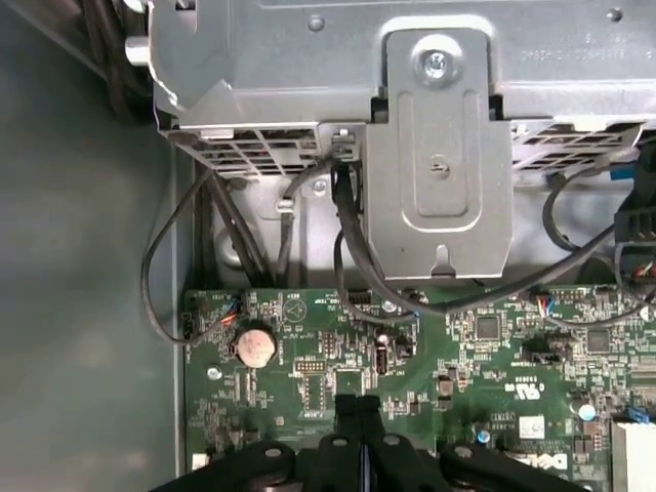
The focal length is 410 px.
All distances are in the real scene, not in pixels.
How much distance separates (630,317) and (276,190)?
0.204 metres

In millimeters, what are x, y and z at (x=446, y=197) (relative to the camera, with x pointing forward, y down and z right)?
(135, -18, 40)

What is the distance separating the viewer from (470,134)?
0.443ft

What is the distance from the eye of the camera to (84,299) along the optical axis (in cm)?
13.9

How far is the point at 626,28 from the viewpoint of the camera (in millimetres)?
135

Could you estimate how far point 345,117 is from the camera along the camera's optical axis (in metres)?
0.139

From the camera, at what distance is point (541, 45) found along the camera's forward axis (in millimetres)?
136

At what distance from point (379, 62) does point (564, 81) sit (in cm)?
6.3

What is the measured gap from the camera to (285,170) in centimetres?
21.5

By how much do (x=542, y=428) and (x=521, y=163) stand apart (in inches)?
5.50

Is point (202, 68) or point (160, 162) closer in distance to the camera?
point (202, 68)

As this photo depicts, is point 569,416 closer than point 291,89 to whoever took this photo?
No

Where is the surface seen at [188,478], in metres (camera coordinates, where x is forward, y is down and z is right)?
(0.093, 0.052, -0.032)

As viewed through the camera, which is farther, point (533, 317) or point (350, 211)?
point (533, 317)

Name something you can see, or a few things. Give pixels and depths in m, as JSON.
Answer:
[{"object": "coin battery", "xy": [254, 345], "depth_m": 0.212}]

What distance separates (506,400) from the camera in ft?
0.702

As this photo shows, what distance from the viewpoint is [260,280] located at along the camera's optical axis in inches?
9.03

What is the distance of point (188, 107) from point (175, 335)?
0.484ft
